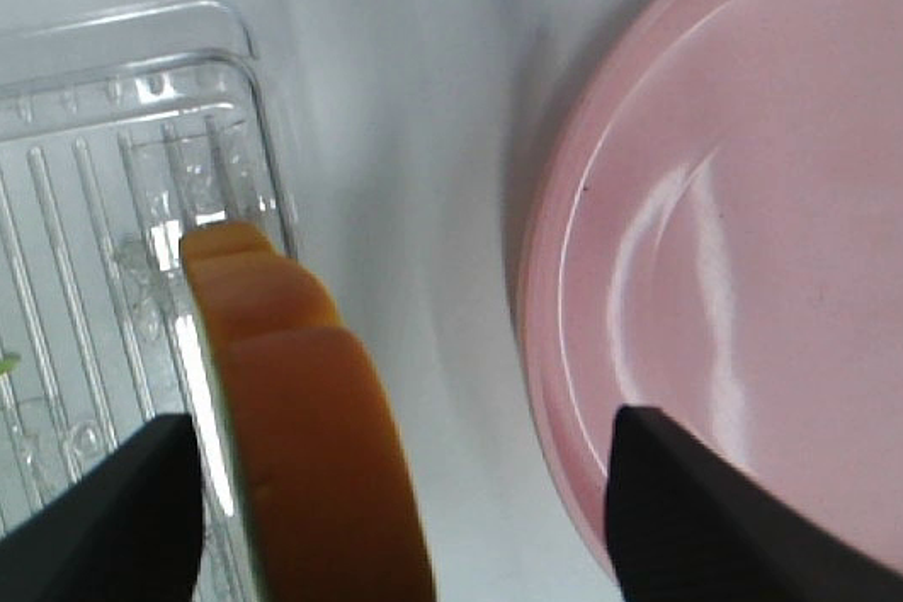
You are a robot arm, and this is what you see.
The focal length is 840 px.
Sideways move to line up with the plate at pixel (x=735, y=269), please. 0.093m right.
how far ahead of the gripper tips is the plate at pixel (x=735, y=269) along its axis 0.110m.
